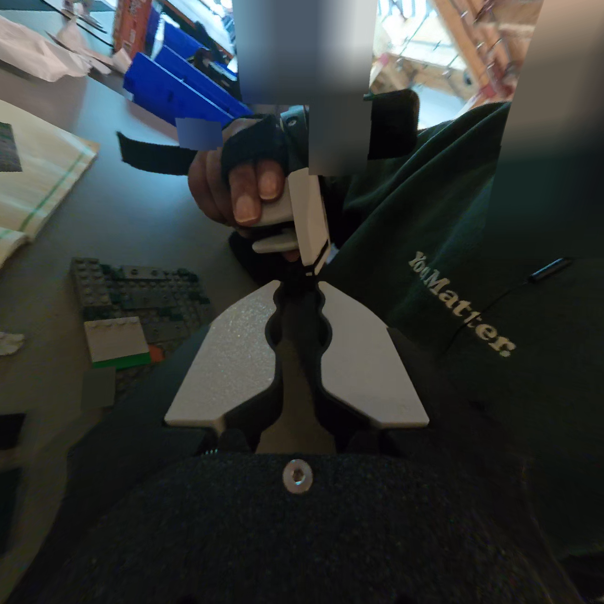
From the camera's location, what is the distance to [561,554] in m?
0.15

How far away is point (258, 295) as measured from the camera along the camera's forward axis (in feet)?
0.37

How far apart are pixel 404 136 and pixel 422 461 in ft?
0.74

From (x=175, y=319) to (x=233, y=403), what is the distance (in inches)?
6.95

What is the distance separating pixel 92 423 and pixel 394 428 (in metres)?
0.17

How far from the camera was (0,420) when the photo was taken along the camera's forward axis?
0.415ft

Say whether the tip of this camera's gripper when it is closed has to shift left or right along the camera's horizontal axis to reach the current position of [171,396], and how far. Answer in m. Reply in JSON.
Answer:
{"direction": "left", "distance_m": 0.034}

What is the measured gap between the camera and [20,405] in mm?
135

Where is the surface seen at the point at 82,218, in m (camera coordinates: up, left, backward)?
(0.077, 0.203, -0.234)

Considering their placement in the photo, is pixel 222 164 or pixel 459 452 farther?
pixel 222 164

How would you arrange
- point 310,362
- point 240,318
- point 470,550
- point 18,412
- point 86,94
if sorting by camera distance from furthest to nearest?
point 86,94, point 310,362, point 18,412, point 240,318, point 470,550

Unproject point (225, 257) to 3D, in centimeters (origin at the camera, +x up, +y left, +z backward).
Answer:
(5.7, 9.8, -32.3)

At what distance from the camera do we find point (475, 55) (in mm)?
3925

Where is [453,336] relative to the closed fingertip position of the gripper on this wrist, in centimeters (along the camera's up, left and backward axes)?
(-3.6, -12.0, -5.5)

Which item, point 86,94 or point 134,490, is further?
point 86,94

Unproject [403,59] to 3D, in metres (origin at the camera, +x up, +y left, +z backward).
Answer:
(4.612, -1.939, -4.828)

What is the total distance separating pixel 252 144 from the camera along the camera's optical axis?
0.495 feet

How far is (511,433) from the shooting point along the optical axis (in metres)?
0.16

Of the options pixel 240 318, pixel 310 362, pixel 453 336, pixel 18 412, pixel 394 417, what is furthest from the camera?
pixel 310 362

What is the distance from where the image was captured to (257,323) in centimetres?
9.5

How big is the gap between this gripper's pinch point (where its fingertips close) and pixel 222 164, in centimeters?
9.2

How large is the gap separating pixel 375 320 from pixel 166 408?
7.4cm

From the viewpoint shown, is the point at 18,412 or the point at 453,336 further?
the point at 453,336

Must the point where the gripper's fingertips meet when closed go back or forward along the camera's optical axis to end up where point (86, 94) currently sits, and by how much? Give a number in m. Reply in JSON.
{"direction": "forward", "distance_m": 0.240}

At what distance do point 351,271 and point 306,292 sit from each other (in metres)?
0.10

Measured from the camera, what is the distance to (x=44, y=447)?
131 millimetres

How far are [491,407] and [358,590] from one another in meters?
0.18
